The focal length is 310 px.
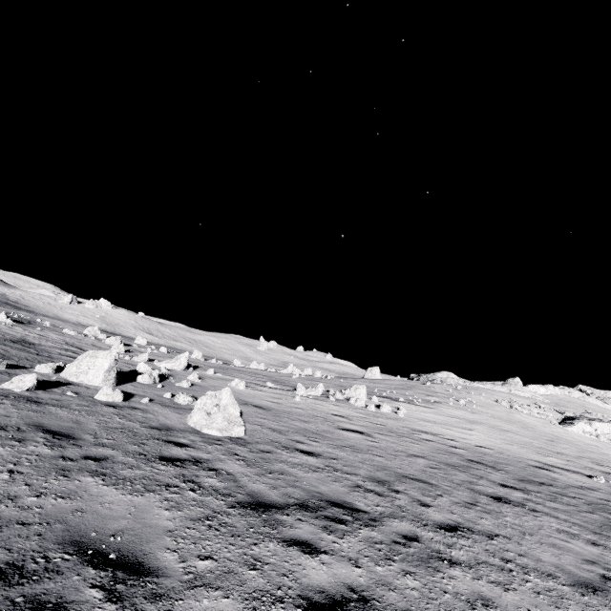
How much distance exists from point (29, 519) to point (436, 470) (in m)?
11.1

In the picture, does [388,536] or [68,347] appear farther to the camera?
[68,347]

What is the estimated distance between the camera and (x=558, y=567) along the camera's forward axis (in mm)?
5684

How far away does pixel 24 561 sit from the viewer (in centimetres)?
292

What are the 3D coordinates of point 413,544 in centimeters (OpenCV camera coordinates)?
(185, 409, 522)

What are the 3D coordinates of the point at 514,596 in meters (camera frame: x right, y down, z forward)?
(3.03, 4.22, 4.44)

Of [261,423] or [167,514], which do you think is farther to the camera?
[261,423]

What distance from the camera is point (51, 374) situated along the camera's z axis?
1108cm

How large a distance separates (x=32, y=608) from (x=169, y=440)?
16.3 feet

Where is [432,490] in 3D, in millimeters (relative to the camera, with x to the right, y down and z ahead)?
(3504, 5078, 8398)

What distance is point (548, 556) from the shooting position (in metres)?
6.05

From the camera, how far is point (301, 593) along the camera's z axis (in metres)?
3.45

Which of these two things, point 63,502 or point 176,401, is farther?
point 176,401

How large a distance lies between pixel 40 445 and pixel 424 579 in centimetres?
660

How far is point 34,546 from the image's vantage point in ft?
10.3

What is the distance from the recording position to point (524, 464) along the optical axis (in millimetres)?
15055

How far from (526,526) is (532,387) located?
67.8 metres

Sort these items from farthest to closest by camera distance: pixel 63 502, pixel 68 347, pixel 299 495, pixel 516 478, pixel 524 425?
pixel 524 425, pixel 68 347, pixel 516 478, pixel 299 495, pixel 63 502

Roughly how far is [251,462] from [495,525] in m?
5.77

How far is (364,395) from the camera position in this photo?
25.1m

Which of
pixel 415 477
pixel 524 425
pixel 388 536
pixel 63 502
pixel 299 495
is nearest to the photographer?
pixel 63 502

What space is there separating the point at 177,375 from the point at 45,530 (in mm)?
16151

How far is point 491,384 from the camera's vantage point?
61.7 meters
